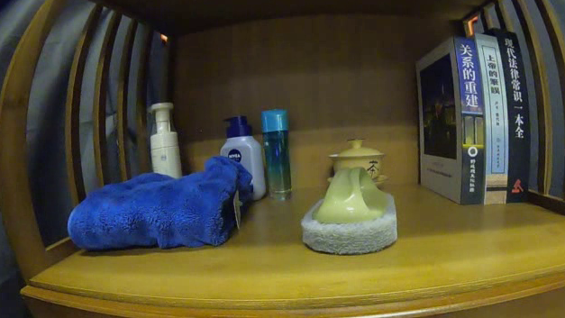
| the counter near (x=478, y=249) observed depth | 0.167 meters |
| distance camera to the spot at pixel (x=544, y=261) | 0.127 meters |
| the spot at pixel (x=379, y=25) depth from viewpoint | 0.473 meters |
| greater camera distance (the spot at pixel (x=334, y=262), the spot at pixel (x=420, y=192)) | the spot at pixel (x=420, y=192) |
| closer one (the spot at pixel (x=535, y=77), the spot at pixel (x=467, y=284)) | the spot at pixel (x=467, y=284) |
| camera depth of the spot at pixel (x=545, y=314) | 0.103 meters |
